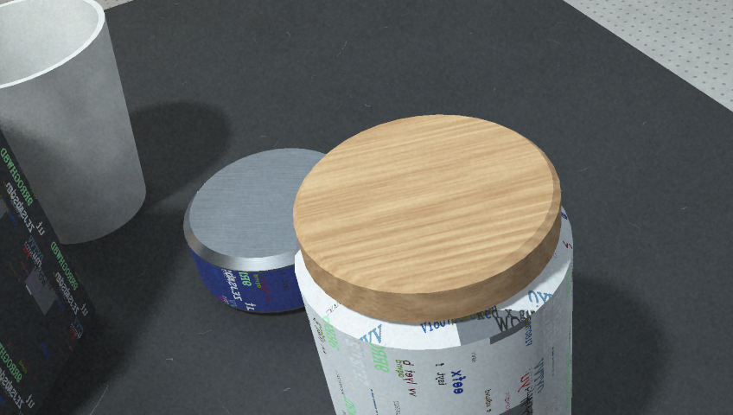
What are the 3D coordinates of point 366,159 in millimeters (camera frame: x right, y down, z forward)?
(0, -14, 257)

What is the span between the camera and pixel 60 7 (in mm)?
440

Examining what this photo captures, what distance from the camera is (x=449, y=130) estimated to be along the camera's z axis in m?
0.261

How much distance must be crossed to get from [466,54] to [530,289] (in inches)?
12.81

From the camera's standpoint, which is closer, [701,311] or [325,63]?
[701,311]

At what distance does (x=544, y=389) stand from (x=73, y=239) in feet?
0.937

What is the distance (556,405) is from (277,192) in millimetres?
183

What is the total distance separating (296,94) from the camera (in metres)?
0.529

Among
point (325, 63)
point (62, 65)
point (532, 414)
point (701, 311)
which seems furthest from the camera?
point (325, 63)

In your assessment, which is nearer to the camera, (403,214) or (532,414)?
(403,214)

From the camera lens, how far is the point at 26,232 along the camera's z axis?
359 mm

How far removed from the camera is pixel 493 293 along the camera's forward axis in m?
0.220

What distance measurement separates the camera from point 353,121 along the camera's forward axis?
0.498 m

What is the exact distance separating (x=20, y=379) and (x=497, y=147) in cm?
22.9

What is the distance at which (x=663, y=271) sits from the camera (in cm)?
37.8

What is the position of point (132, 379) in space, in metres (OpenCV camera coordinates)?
(-0.102, 0.075, 0.376)

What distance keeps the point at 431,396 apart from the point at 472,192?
0.057 m

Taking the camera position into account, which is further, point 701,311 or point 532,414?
point 701,311

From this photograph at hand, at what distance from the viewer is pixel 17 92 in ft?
1.240

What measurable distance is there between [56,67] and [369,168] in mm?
195

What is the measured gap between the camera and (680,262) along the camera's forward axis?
1.247 feet

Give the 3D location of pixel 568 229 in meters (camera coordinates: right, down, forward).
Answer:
(0.058, 0.006, 0.249)

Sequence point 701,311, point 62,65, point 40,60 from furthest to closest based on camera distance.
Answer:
1. point 40,60
2. point 62,65
3. point 701,311
